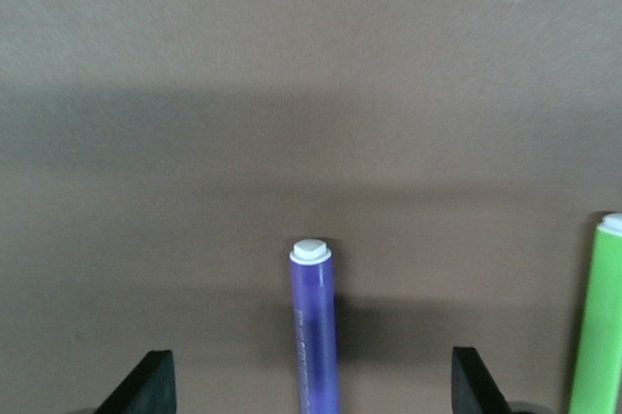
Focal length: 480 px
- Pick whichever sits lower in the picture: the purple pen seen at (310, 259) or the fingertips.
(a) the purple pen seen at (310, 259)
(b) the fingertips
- b
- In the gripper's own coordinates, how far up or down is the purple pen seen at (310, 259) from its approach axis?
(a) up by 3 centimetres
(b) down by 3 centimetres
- a
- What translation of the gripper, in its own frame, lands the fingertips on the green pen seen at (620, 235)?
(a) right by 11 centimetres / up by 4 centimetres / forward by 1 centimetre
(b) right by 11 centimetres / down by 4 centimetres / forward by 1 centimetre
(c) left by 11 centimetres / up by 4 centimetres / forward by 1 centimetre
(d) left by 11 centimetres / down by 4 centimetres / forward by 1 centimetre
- a
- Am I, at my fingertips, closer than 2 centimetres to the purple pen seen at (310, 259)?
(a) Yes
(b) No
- b
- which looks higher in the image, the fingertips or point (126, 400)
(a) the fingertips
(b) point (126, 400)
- a
